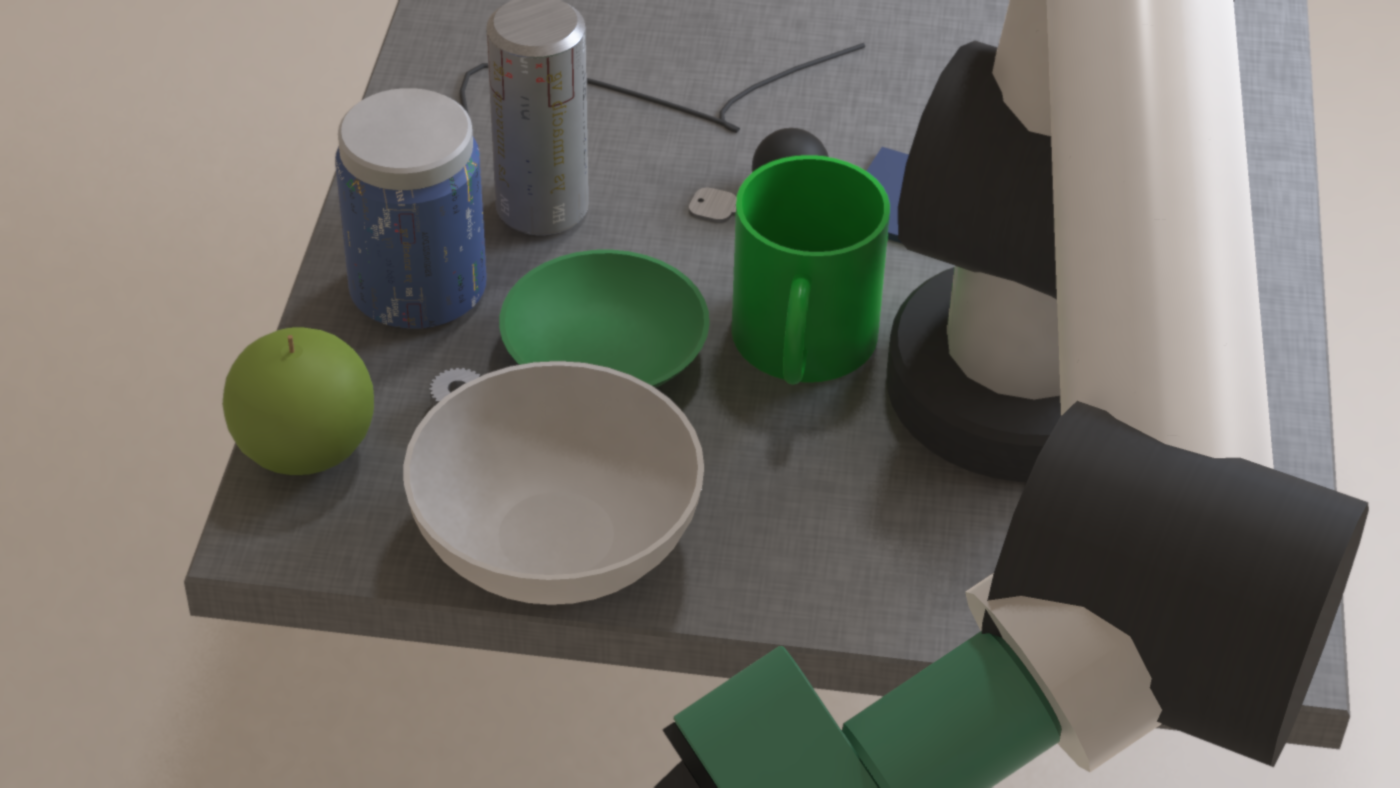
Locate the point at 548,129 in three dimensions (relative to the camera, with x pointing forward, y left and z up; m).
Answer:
(1.377, 0.082, 0.144)

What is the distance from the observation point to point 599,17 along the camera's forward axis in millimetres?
1583

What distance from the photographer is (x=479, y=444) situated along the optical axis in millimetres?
1287

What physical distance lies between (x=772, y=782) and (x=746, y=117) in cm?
63.7

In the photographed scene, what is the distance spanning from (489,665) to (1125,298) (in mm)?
1067

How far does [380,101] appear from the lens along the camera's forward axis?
133.7cm

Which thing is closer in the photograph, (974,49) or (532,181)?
(974,49)

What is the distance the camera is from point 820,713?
966 mm

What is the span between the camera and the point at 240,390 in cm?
126.2

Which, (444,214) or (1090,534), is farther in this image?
(444,214)

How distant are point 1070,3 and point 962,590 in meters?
0.304

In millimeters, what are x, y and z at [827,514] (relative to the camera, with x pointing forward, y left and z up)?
(1289, -65, -61)

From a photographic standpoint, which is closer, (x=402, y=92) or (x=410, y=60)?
(x=402, y=92)

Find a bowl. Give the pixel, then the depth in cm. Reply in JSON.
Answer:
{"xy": [607, 314], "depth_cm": 138.5}

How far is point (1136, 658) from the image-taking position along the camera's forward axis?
948 mm

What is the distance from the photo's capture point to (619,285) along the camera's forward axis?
1391mm

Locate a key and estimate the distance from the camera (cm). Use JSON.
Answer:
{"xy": [713, 205], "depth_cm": 145.3}

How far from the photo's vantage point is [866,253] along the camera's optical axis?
4.281ft

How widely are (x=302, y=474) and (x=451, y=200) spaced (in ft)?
0.536
